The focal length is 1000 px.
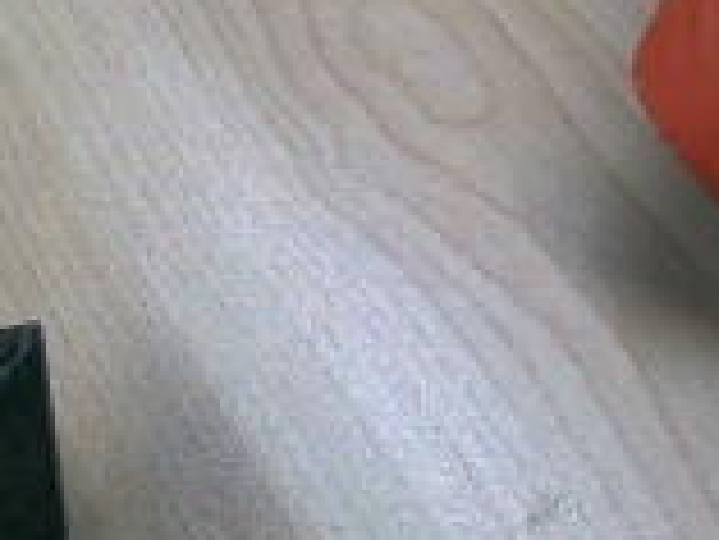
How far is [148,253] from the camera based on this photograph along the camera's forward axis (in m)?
0.116

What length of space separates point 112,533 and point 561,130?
0.069 metres

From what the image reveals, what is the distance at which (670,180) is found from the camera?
117mm

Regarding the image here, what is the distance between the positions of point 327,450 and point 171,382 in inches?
0.74

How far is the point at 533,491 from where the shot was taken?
9.9 cm

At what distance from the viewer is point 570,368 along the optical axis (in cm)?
10.5

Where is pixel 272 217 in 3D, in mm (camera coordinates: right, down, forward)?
(-10, -6, 117)

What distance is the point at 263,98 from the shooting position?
12.6 centimetres

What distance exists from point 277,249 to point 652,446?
0.047 m

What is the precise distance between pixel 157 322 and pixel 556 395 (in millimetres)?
44

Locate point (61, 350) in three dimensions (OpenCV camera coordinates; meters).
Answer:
(-0.032, 0.009, 0.110)

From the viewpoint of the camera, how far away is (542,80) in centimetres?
12.5

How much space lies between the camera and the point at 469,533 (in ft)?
0.319

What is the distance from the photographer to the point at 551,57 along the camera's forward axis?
127mm

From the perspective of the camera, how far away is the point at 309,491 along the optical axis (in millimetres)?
101

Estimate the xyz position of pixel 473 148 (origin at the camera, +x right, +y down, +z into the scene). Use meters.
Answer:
(0.014, -0.015, 0.120)

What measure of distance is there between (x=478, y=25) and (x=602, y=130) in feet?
0.073

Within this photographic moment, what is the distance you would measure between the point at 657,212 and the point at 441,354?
0.031m
